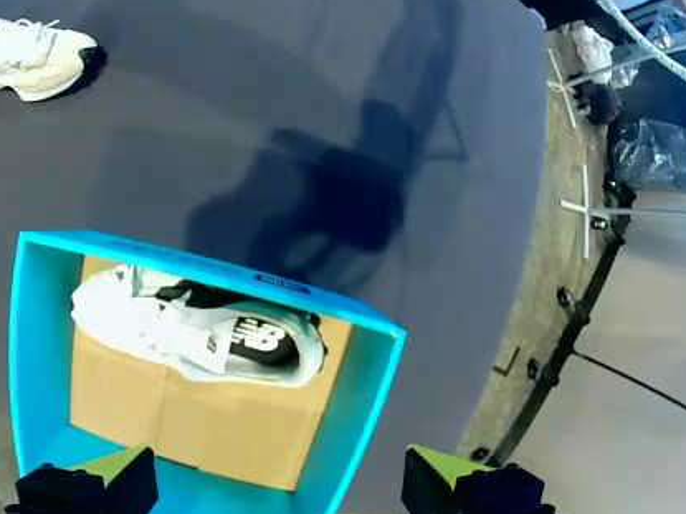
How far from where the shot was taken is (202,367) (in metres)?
0.301

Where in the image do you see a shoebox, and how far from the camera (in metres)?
[235,513], 0.334 metres

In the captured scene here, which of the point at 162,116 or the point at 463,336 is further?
the point at 463,336

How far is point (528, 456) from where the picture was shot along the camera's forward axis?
4.144ft

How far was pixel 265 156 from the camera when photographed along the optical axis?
405 millimetres

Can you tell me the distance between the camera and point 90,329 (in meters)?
0.299

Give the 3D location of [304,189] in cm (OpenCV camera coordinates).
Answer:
(-4.4, -8.2, 41.6)

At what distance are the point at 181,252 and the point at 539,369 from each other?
1593 mm

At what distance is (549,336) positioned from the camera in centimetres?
145.6

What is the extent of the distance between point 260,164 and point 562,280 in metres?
1.582

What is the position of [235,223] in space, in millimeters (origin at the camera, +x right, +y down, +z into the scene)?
(-125, -41, 400)

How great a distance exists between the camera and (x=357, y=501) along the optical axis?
1.479 ft

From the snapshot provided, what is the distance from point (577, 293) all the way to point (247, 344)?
172.7 centimetres

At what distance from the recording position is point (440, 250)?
1.493ft

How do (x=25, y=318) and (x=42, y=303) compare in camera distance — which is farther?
(x=42, y=303)

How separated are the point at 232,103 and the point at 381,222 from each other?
23.7 cm

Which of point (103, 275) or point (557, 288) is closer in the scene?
point (103, 275)

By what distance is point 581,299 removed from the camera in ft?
4.781
